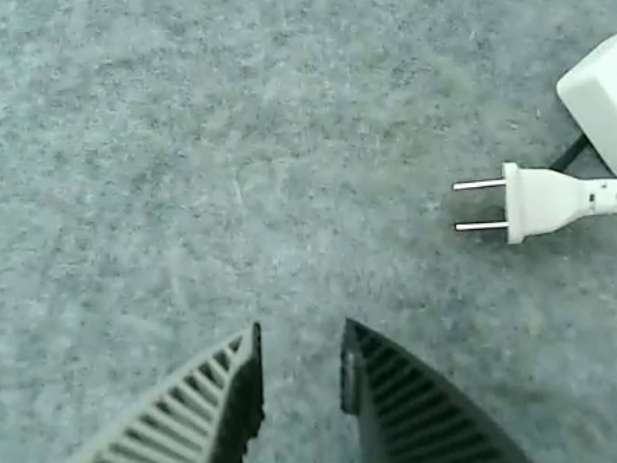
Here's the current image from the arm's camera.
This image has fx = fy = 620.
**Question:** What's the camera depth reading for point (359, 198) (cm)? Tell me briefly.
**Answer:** 19.5cm.

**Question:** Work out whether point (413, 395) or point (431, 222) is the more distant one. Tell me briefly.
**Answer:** Point (431, 222) is deeper.

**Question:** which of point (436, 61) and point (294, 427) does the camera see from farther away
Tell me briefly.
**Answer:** The farther one is point (436, 61).

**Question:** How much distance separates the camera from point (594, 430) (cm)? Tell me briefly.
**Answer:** The depth is 17.3cm.

